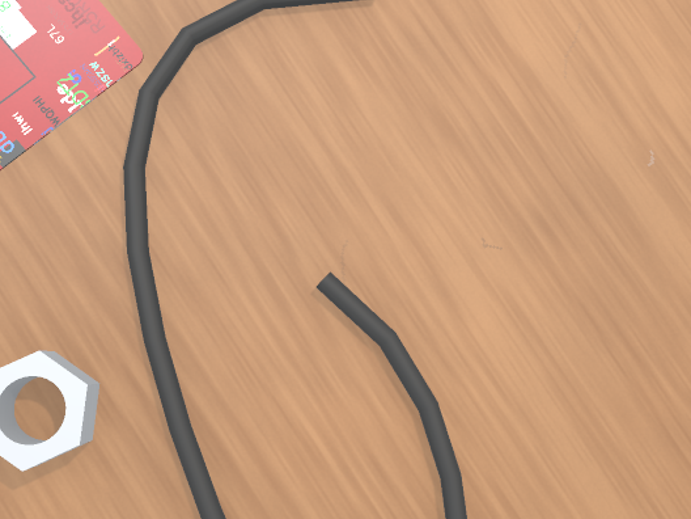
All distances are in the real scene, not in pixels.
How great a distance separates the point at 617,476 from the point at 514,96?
111 millimetres

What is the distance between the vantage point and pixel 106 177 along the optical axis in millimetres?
234

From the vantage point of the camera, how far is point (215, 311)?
0.757 feet

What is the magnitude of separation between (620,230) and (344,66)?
0.303 ft

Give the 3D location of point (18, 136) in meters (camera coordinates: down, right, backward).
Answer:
(-0.033, -0.089, -0.233)

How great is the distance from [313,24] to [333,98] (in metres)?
0.023

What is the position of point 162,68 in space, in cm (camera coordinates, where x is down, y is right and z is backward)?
(-5.2, -5.0, -23.2)

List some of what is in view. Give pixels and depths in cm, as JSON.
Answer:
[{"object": "nut", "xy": [3, 418], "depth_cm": 21.6}]

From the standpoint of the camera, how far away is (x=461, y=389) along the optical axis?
0.761 ft

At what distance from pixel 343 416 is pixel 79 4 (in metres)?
0.136

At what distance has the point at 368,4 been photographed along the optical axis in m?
0.244

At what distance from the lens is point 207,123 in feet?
0.778

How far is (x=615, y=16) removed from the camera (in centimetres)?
24.8

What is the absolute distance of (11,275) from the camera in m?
0.229

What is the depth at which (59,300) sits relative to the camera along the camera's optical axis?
0.750 feet
